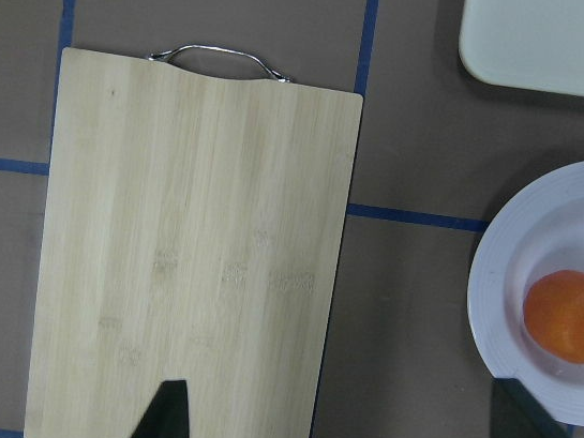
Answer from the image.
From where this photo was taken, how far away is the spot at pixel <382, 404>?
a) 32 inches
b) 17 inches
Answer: b)
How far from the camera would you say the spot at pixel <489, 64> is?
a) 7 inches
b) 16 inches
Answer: b)
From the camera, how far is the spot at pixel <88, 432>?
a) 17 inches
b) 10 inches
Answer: a)
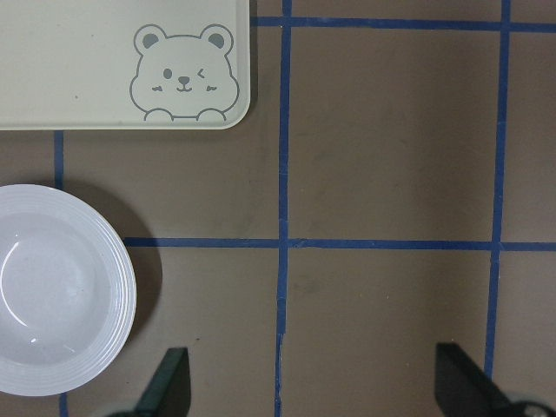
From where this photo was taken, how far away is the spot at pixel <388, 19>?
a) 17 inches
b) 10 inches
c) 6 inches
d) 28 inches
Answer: a)
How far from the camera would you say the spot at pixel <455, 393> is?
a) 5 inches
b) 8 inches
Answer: a)
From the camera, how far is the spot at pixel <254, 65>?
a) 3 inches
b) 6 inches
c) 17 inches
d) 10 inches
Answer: c)
